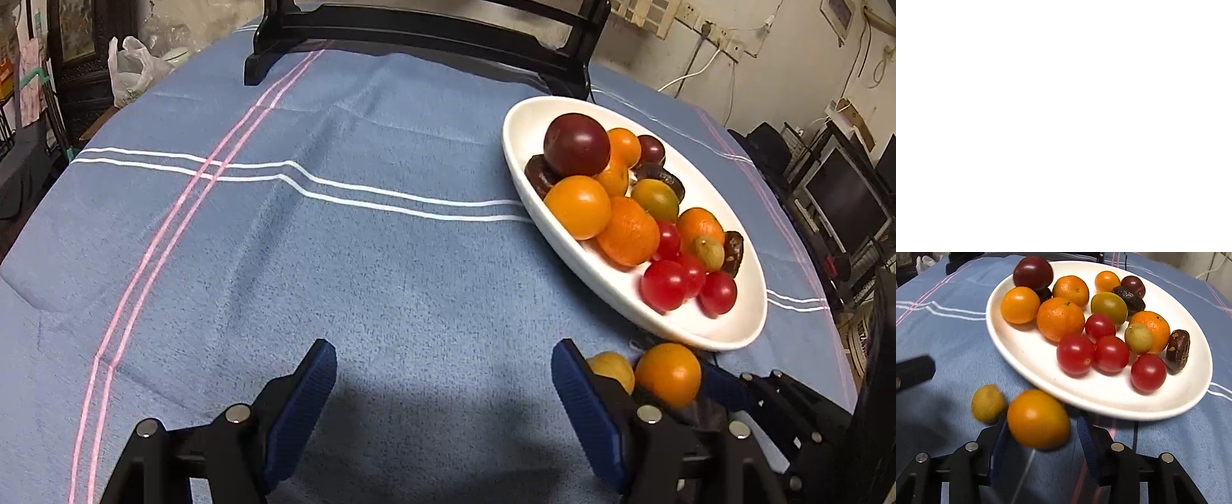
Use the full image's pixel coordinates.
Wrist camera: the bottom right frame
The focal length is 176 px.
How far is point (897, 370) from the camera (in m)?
0.073
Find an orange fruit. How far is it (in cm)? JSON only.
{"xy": [1038, 422], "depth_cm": 9.5}
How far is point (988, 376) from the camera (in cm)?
14.8
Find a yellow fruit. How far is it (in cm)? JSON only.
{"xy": [988, 403], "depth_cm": 11.2}
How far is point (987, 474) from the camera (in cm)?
6.0
